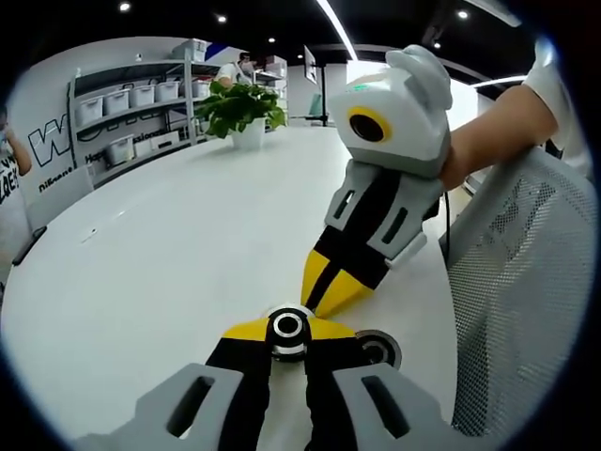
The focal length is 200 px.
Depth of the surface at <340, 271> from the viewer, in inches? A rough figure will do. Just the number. 6
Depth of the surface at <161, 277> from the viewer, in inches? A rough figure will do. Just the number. 7
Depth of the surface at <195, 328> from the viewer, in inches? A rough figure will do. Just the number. 5
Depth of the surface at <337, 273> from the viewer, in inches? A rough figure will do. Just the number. 6
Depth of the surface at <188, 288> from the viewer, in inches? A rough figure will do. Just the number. 7
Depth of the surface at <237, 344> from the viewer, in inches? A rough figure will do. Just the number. 3
